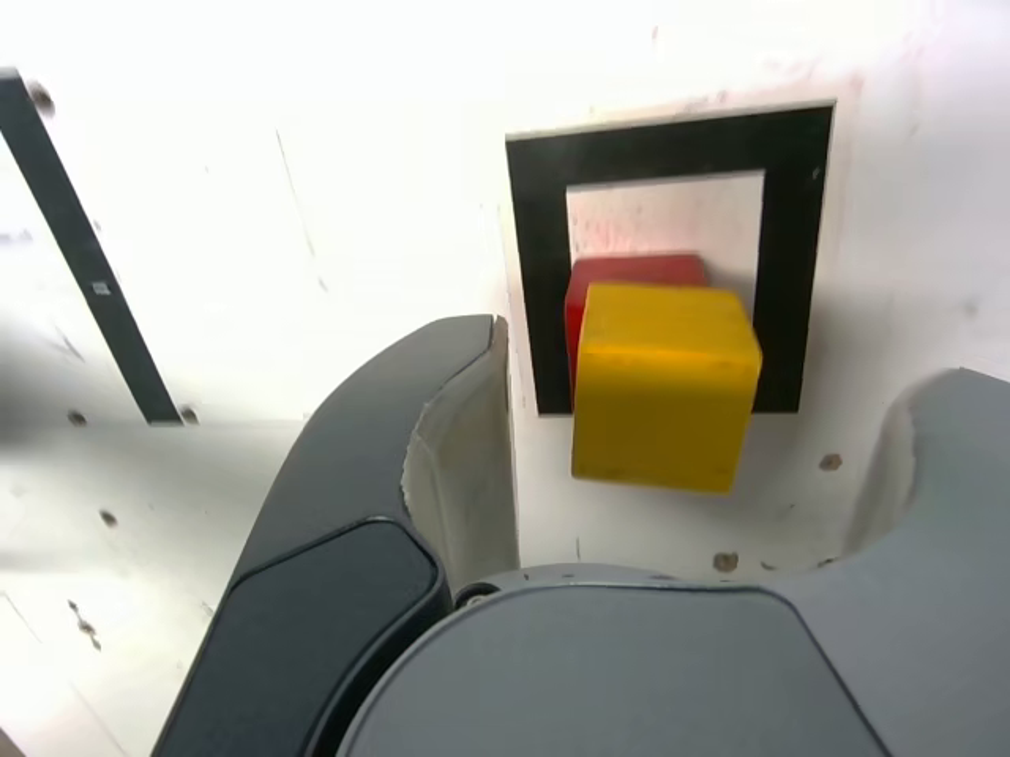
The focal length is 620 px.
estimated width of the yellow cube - 0.040 meters
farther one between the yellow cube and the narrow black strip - the narrow black strip
